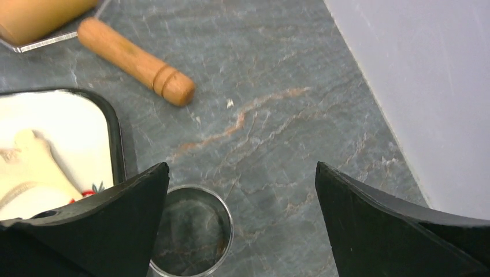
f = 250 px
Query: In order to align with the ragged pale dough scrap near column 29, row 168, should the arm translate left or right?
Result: Left.
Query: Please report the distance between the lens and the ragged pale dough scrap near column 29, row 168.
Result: 18.2 centimetres.
